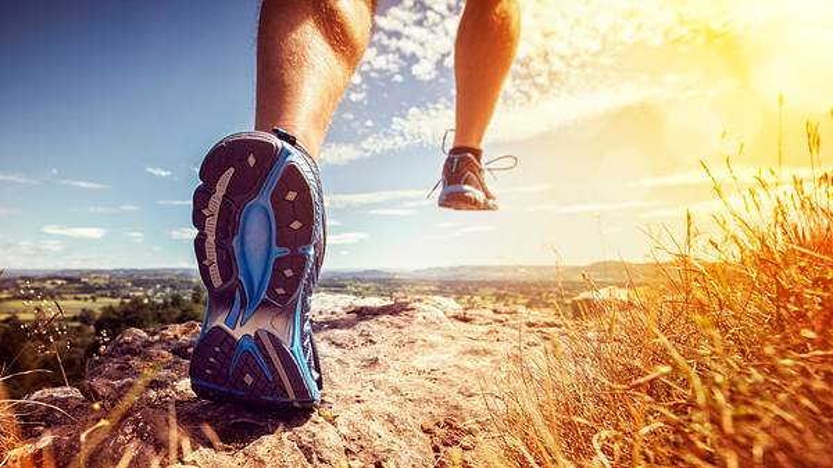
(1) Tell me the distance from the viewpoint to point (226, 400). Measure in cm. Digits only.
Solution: 61.2
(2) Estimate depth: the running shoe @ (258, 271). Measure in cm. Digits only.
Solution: 61.5
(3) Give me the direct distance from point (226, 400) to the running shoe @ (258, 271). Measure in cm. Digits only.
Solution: 13.2
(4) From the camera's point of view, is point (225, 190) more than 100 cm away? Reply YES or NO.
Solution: NO
